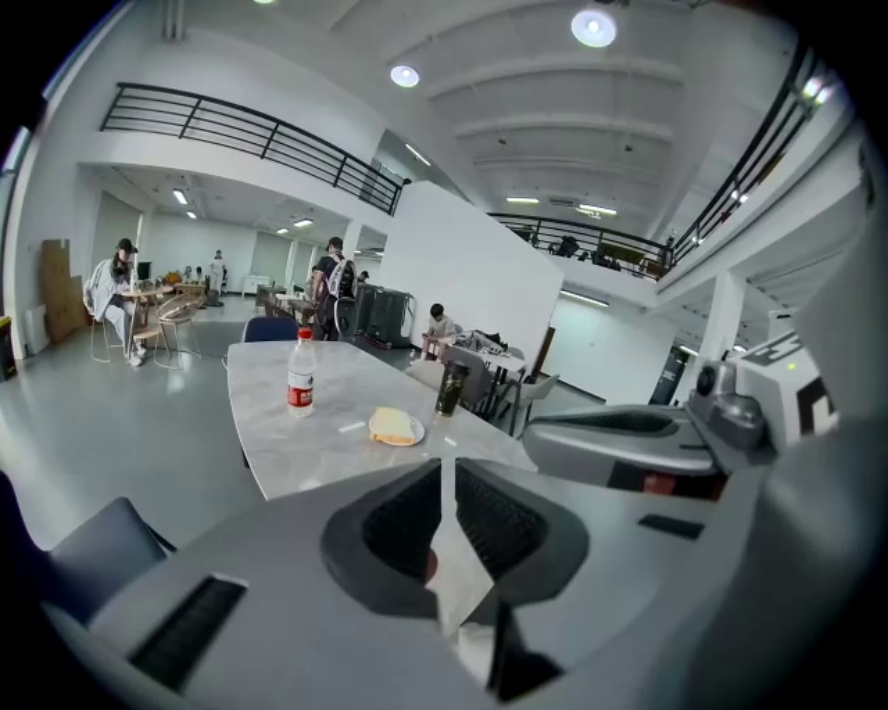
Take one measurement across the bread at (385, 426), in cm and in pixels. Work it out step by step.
Physical size ≈ 11.1 cm
Edge pixels: (369, 426), (411, 426)
Size in pixels = 411 - 369 = 42 px
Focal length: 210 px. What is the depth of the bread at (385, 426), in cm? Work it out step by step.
Depth = focal length · physical size / size in pixels = 210 · 11.1 / 42 = 55.5 cm
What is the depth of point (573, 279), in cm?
376.8
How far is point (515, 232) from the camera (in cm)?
441.0
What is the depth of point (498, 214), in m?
4.504
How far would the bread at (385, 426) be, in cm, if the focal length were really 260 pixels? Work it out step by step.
Depth = focal length · physical size / size in pixels = 260 · 11.1 / 42 = 68.7 cm
